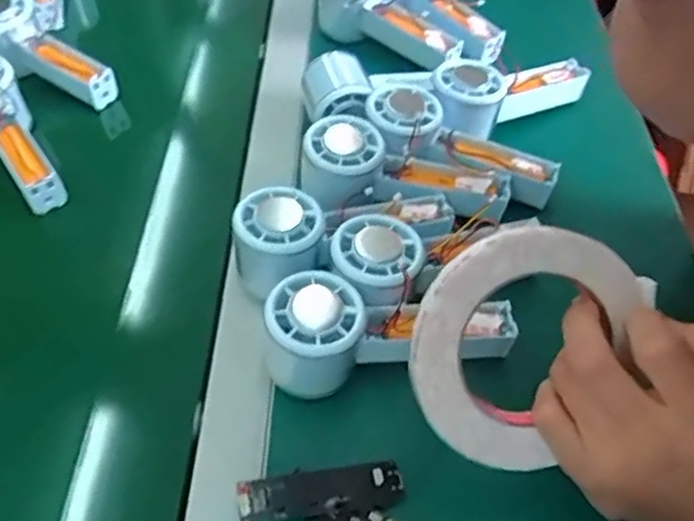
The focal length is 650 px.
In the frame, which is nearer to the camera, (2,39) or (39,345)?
(2,39)

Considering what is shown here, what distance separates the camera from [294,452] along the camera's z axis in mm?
374

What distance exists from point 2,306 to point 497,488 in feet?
3.972

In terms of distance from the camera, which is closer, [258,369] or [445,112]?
[258,369]

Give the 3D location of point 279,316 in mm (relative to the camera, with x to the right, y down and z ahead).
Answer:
(-39, 32, 373)

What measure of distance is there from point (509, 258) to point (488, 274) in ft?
0.040

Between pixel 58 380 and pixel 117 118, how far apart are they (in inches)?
34.77

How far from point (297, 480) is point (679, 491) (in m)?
0.188

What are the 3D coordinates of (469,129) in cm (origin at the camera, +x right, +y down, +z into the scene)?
(9.6, -10.3, 50.9)

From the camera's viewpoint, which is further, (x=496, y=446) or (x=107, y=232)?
(x=107, y=232)

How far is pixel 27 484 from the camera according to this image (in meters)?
1.198

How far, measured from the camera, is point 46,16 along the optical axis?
0.659 m

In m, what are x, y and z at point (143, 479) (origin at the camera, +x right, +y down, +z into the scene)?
(-0.429, 0.462, 1.372)

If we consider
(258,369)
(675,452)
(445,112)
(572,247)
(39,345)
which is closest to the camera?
(675,452)

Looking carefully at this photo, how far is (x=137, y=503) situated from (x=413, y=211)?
3.732 feet

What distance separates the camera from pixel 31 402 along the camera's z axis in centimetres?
127.0

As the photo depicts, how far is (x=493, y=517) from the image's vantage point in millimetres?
355

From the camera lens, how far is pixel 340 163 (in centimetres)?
44.9

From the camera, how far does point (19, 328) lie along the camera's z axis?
131.1cm

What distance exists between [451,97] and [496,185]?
8.0 cm

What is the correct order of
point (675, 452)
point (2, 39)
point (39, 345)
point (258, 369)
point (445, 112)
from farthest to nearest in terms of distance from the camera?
point (39, 345)
point (2, 39)
point (445, 112)
point (258, 369)
point (675, 452)

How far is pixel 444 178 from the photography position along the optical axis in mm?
476

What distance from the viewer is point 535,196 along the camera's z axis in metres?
0.484
